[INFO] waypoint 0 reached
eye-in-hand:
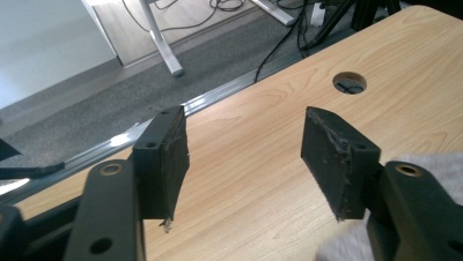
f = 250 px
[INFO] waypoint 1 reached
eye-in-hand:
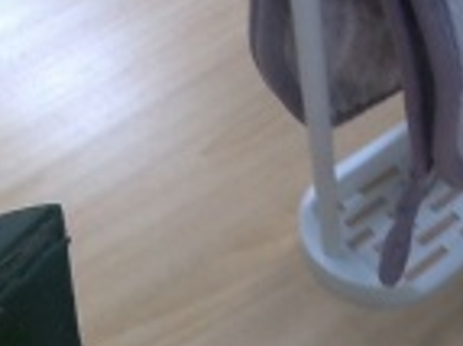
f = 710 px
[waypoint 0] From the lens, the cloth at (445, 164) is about 11.6 inches away.
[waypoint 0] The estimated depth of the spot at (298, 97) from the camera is 15.1 inches.
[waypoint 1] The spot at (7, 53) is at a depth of 16.3 inches.
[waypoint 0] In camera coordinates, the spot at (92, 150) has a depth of 45.1 inches.
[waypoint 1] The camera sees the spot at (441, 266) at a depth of 10.6 inches.
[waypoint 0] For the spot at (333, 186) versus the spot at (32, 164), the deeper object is the spot at (32, 164).
